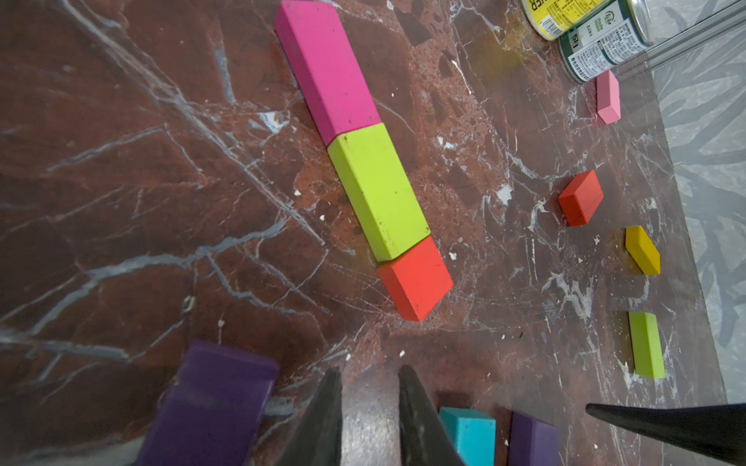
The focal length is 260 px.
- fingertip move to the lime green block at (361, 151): Left: 4 mm, up: 64 mm, forward: 64 mm.
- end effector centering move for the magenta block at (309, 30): Left: 28 mm, up: 112 mm.
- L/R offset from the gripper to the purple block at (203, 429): Left: 51 mm.
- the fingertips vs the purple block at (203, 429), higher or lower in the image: Higher.
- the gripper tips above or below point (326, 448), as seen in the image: Above.
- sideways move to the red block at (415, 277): Right: 22 mm.
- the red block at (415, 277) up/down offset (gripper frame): Up: 12 mm.
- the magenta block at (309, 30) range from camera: 120 mm.
